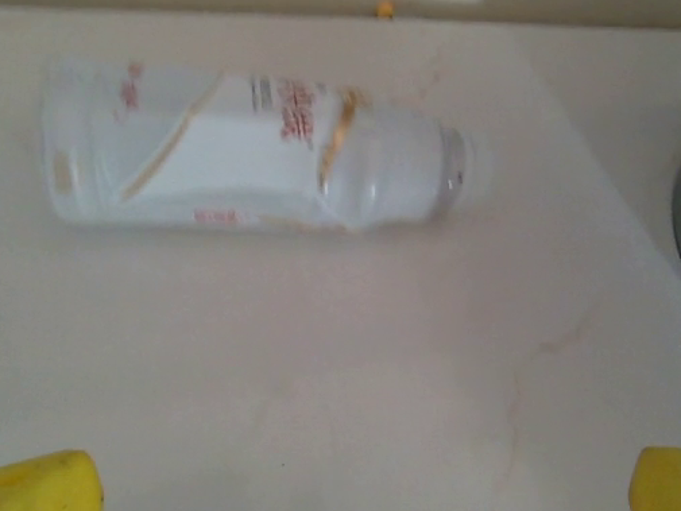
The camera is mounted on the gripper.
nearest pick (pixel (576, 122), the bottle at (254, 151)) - the bottle at (254, 151)
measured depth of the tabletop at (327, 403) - 0.243 meters
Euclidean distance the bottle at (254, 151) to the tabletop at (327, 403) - 0.117 meters
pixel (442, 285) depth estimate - 0.282 meters
